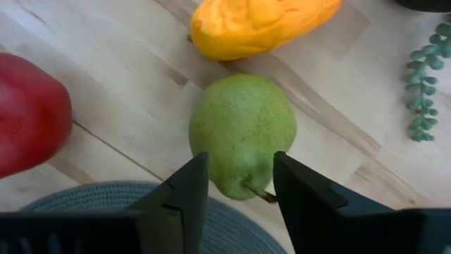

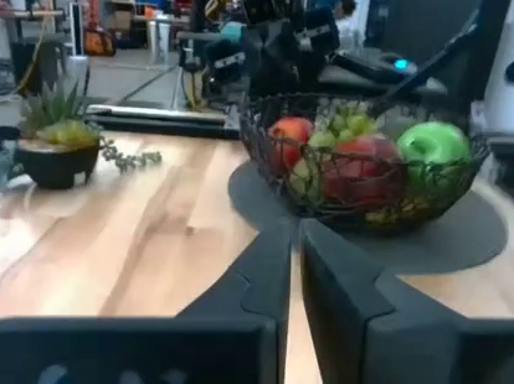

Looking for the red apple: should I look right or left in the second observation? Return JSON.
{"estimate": "right"}

